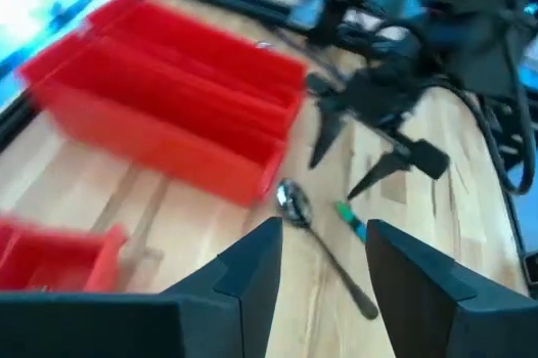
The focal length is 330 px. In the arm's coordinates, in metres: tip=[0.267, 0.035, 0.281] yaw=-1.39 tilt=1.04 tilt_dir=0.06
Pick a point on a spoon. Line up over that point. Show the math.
Spoon: at (294, 204)
Spot straight below the gripper: below the image
Gap right in the image ≈ 0.043 m
Gap up in the image ≈ 0.196 m
Image right, in the arm's axes = (cos(yaw), sin(yaw)) = (cos(-1.39), sin(-1.39)) = (0.180, -0.984)
Image up, in the arm's axes = (-sin(yaw), cos(yaw)) = (0.984, 0.180)
Move = gap right × image right + gap up × image up = 0.043 × (0.180, -0.984) + 0.196 × (0.984, 0.180) = (0.201, -0.007) m
Goal = tip + move = (0.267, 0.035) + (0.201, -0.007) = (0.468, 0.028) m
Length of the move = √(0.201² + (-0.007)²) = 0.201 m
Lined up before the move (within 0.02 m)? 0.201 ≥ 0.02, so no
